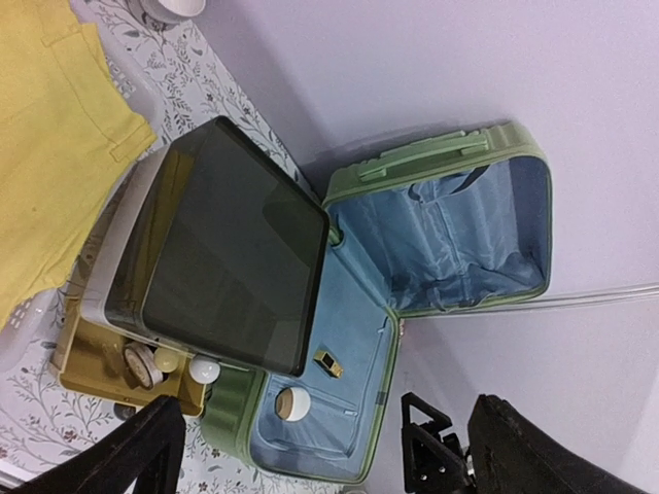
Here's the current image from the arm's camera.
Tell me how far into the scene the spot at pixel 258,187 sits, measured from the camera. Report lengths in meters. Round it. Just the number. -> 0.34
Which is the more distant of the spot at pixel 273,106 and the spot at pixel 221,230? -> spot at pixel 273,106
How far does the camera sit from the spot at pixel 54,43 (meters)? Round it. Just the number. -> 0.23
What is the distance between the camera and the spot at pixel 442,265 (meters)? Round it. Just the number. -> 0.83
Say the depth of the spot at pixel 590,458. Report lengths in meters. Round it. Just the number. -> 0.56
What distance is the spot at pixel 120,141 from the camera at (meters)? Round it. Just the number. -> 0.29
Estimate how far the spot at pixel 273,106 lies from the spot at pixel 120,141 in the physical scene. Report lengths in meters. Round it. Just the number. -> 0.40
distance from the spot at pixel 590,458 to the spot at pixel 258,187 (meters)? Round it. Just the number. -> 0.92
